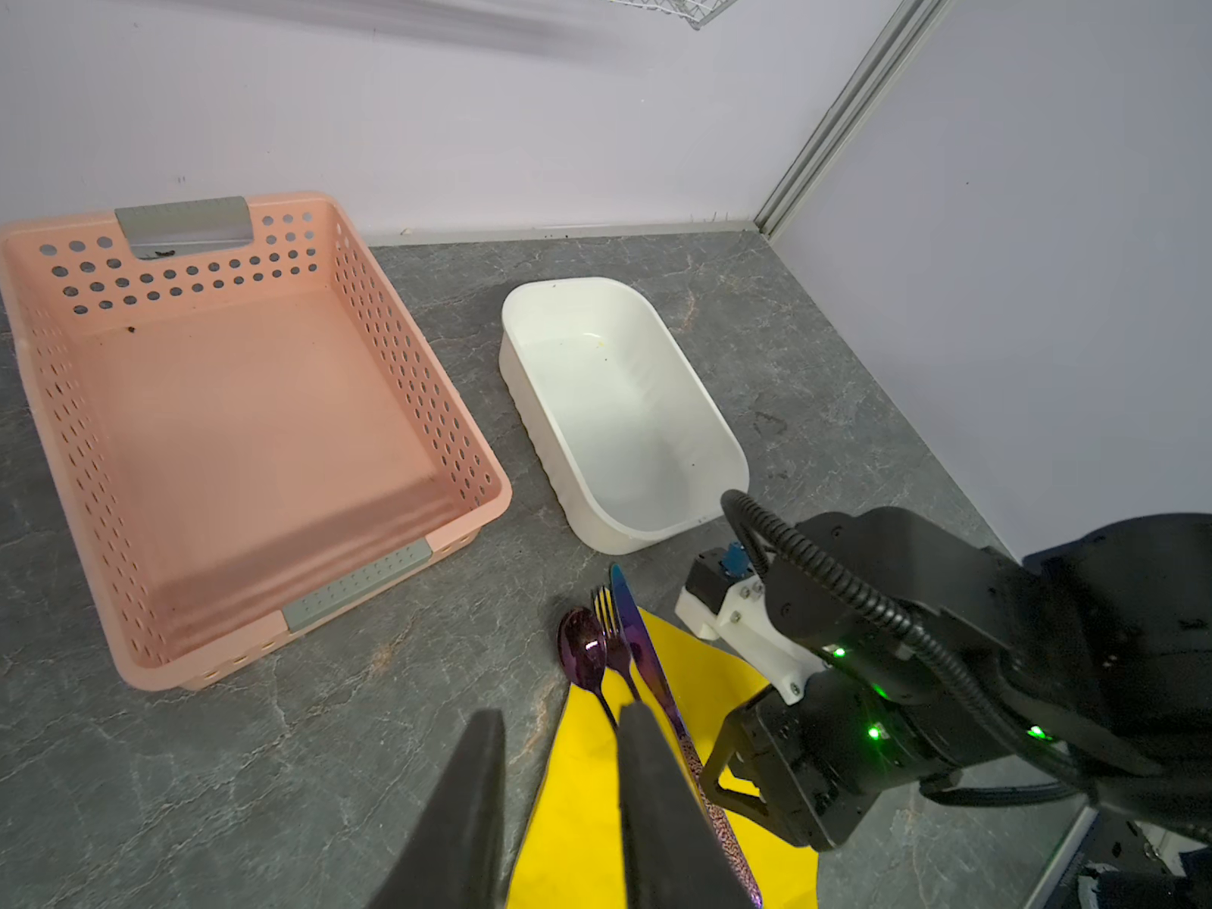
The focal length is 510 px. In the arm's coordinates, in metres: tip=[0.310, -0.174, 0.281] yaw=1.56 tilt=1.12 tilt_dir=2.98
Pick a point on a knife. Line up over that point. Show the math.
Knife: pixel (631, 620)
Spot straight below the gripper: (410, 813)
Error right in the image ≈ 0.151 m
Error up in the image ≈ 0.119 m
Image right, in the arm's axes = (cos(yaw), sin(yaw)) = (cos(1.56), sin(1.56)) = (0.011, 1.000)
Image up, in the arm's axes = (-sin(yaw), cos(yaw)) = (-1.000, 0.011)
Move = error right × image right + error up × image up = 0.151 × (0.011, 1.000) + 0.119 × (-1.000, 0.011) = (-0.117, 0.152) m
New position = tip + move = (0.310, -0.174) + (-0.117, 0.152) = (0.193, -0.022) m
Length of the move = √((-0.117)² + 0.152²) = 0.192 m
Lined up to begin with (within 0.02 m)? 0.192 ≥ 0.02, so no
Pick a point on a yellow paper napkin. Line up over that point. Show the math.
Yellow paper napkin: pixel (570, 860)
Spot straight below the gripper: (410, 813)
Error right in the image ≈ 0.099 m
Error up in the image ≈ -0.022 m
Image right, in the arm's axes = (cos(yaw), sin(yaw)) = (cos(1.56), sin(1.56)) = (0.011, 1.000)
Image up, in the arm's axes = (-sin(yaw), cos(yaw)) = (-1.000, 0.011)
Move = error right × image right + error up × image up = 0.099 × (0.011, 1.000) + (-0.022) × (-1.000, 0.011) = (0.023, 0.099) m
New position = tip + move = (0.310, -0.174) + (0.023, 0.099) = (0.333, -0.075) m
Length of the move = √(0.023² + 0.099²) = 0.102 m
Lined up to begin with (within 0.02 m)? 0.102 ≥ 0.02, so no
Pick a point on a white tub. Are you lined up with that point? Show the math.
White tub: pixel (641, 456)
Spot straight below the gripper: (410, 813)
Error right in the image ≈ 0.174 m
Error up in the image ≈ 0.266 m
Image right, in the arm's axes = (cos(yaw), sin(yaw)) = (cos(1.56), sin(1.56)) = (0.011, 1.000)
Image up, in the arm's axes = (-sin(yaw), cos(yaw)) = (-1.000, 0.011)
Move = error right × image right + error up × image up = 0.174 × (0.011, 1.000) + 0.266 × (-1.000, 0.011) = (-0.264, 0.177) m
New position = tip + move = (0.310, -0.174) + (-0.264, 0.177) = (0.046, 0.003) m
Length of the move = √((-0.264)² + 0.177²) = 0.318 m
Lined up (within 0.02 m)? 0.318 ≥ 0.02, so no
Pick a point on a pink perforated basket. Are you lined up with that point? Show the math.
Pink perforated basket: pixel (273, 462)
Spot straight below the gripper: (410, 813)
Error right in the image ≈ -0.130 m
Error up in the image ≈ 0.199 m
Image right, in the arm's axes = (cos(yaw), sin(yaw)) = (cos(1.56), sin(1.56)) = (0.011, 1.000)
Image up, in the arm's axes = (-sin(yaw), cos(yaw)) = (-1.000, 0.011)
Move = error right × image right + error up × image up = -0.130 × (0.011, 1.000) + 0.199 × (-1.000, 0.011) = (-0.200, -0.128) m
New position = tip + move = (0.310, -0.174) + (-0.200, -0.128) = (0.110, -0.302) m
Length of the move = √((-0.200)² + (-0.128)²) = 0.237 m
Lined up (within 0.02 m)? 0.237 ≥ 0.02, so no
